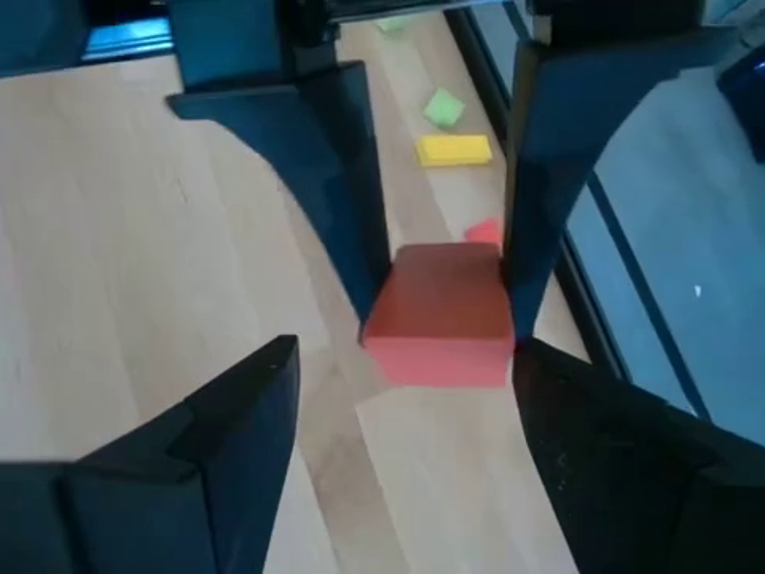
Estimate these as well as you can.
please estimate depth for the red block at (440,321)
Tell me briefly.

Maybe 4.6 inches.

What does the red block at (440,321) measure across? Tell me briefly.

Somewhere near 1.3 inches.

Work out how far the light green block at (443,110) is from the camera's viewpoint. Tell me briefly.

Approximately 19.4 inches.

